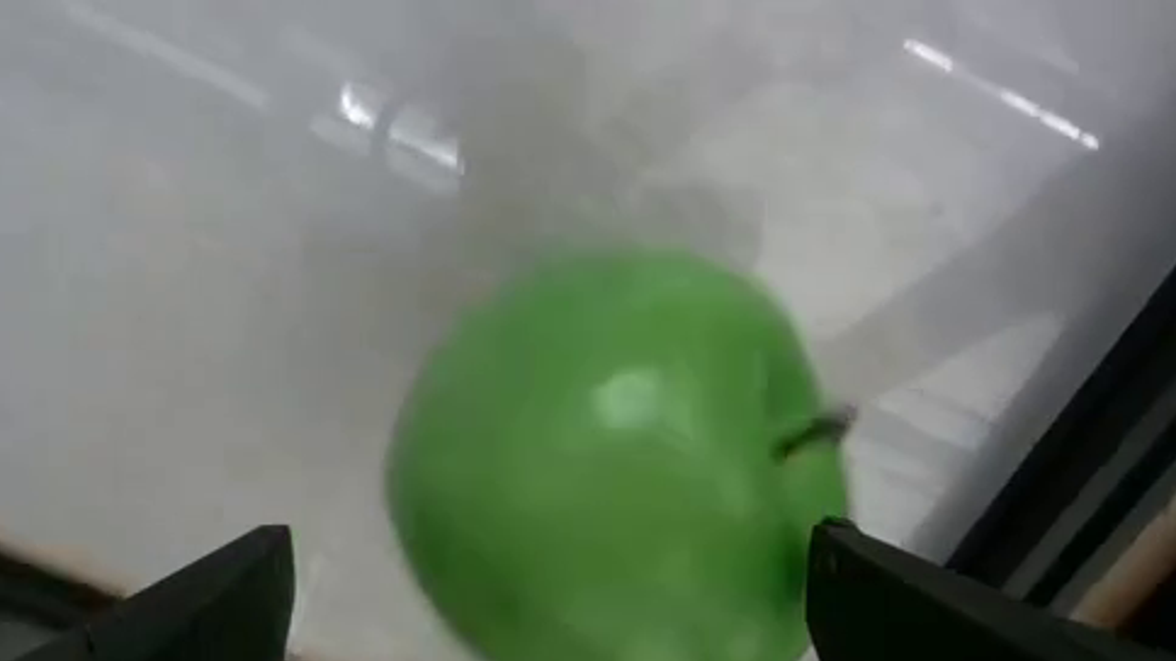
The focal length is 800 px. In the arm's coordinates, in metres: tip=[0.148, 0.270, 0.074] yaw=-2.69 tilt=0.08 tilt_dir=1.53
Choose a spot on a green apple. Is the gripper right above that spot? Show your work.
Green apple: at (606, 475)
Going straight down, the gripper lands at: (568, 559)
Gap right in the picture ~ 0.004 m
Gap up in the picture ~ 0.011 m
Picture right, in the arm's axes = (cos(yaw), sin(yaw)) = (cos(-2.69), sin(-2.69)) = (-0.900, -0.436)
Picture up, in the arm's axes = (-sin(yaw), cos(yaw)) = (0.436, -0.900)
Move = gap right * picture right + gap up * picture up = 0.004 * (-0.900, -0.436) + 0.011 * (0.436, -0.900) = (0.001, -0.012) m
Goal = tip + move = (0.148, 0.270) + (0.001, -0.012) = (0.149, 0.258) m
Distance to move = sqrt(0.001**2 + (-0.012)**2) = 0.012 m
Lined up (within 0.02 m)? 0.012 < 0.02, so yes
